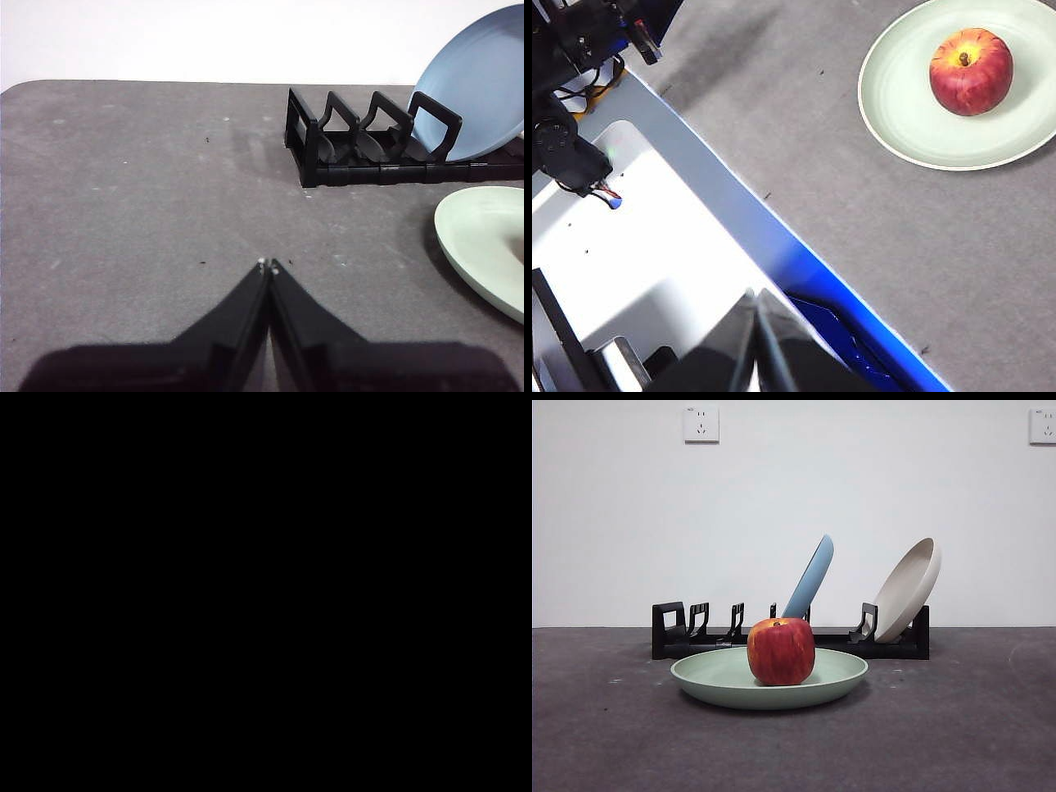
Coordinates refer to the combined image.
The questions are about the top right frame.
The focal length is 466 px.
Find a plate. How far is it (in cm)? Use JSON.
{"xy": [905, 90], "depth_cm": 49.3}
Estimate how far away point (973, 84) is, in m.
0.401
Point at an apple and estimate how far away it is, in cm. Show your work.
Location: (972, 70)
Opposite edges: (970, 28), (970, 115)
Apparent size = 115 - 28 = 87 px
Physical size: about 7.5 cm
Depth = focal length * physical size / apparent size = 466 * 7.5 / 87 = 40.2 cm
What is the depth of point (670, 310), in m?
0.504
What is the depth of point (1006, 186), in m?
0.424
